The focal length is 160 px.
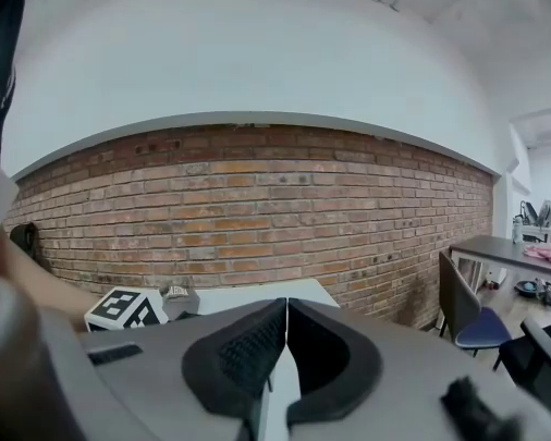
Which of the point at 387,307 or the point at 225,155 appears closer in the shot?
the point at 225,155

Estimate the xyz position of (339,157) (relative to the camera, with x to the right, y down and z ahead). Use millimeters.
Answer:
(299, -301, 715)

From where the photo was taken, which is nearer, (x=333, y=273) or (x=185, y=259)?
(x=185, y=259)

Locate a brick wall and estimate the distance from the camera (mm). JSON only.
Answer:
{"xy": [261, 201], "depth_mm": 682}

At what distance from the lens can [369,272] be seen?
780 mm

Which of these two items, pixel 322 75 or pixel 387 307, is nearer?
pixel 322 75

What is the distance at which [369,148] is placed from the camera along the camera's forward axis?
0.734 meters

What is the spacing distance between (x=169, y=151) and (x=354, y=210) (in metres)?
0.885

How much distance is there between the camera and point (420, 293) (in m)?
0.876

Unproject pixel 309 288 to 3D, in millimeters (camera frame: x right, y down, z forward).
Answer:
(141, 283, 650)

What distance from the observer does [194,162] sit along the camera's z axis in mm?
637

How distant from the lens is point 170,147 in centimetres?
61.7

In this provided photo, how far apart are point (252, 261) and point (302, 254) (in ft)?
0.729

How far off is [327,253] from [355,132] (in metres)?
0.624

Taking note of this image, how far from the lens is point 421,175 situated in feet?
2.624

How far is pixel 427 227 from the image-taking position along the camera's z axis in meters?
0.833

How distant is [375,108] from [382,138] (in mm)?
224

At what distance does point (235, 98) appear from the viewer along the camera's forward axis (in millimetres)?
507
